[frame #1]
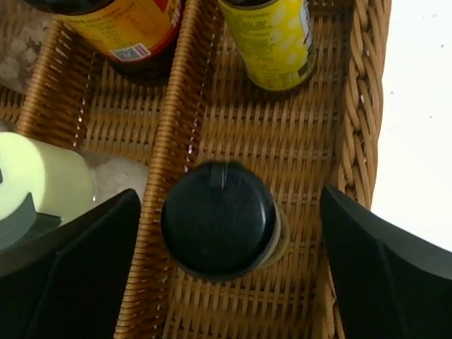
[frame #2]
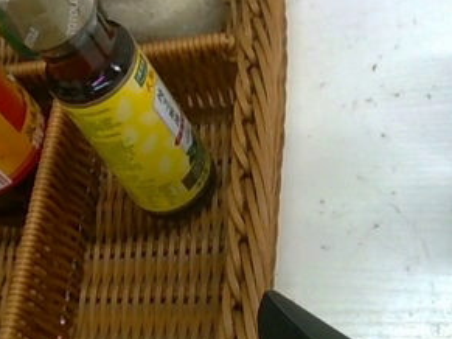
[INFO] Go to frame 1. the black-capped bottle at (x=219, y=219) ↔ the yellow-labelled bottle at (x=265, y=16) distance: 8.6 cm
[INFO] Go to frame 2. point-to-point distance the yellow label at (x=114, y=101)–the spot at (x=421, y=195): 15.0 cm
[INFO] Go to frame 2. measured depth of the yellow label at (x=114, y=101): 22.5 cm
